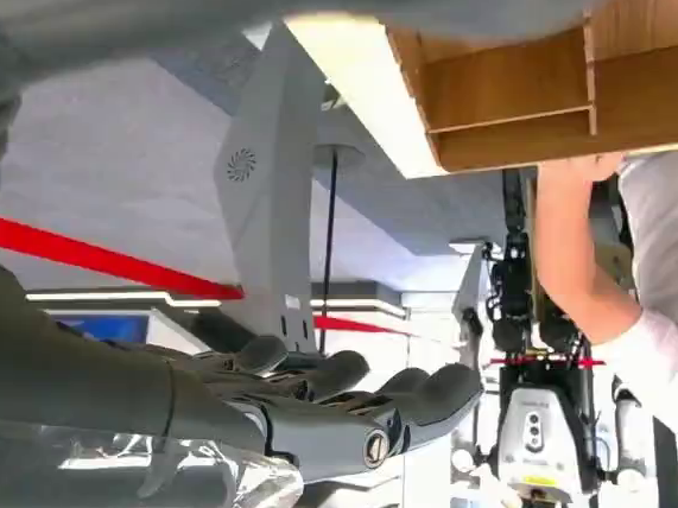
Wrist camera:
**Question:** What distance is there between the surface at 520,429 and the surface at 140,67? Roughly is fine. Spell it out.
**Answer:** one hundred eighty-eight centimetres

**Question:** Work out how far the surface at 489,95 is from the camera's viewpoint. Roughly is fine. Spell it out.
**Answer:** thirty-two centimetres

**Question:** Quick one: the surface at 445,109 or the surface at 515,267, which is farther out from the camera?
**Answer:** the surface at 515,267

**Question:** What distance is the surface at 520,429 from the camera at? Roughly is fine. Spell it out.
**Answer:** one hundred eighty-five centimetres

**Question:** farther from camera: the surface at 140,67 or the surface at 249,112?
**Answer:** the surface at 140,67

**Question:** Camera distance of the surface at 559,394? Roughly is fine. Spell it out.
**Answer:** one hundred eighty-four centimetres

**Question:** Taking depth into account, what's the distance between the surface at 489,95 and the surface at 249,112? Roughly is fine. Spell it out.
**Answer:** one hundred twelve centimetres

